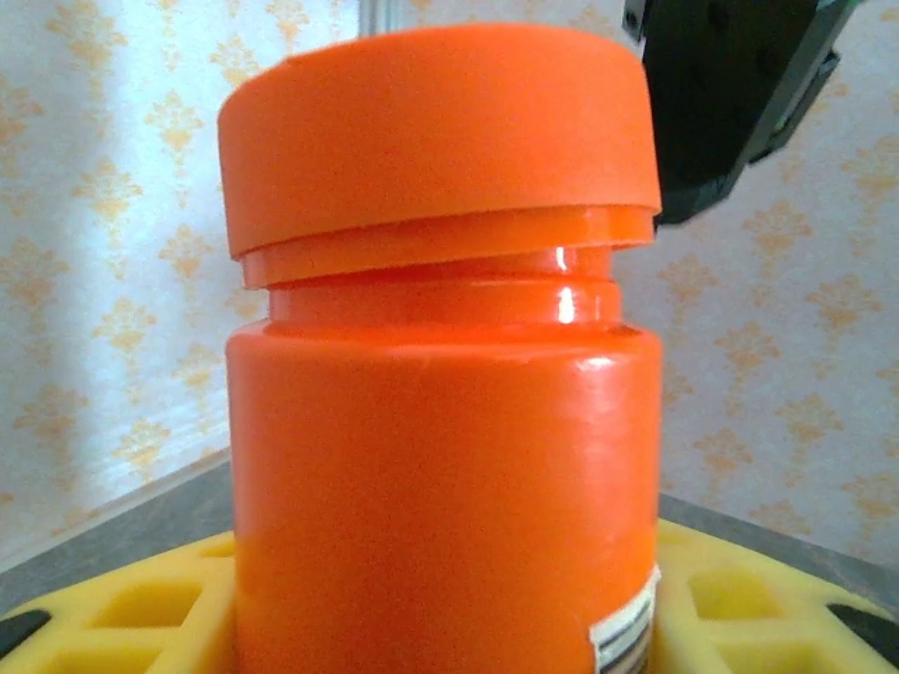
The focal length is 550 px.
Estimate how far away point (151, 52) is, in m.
0.49
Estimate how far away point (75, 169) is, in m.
0.46
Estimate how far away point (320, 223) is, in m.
0.05
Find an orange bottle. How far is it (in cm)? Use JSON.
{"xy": [447, 392], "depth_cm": 4.7}
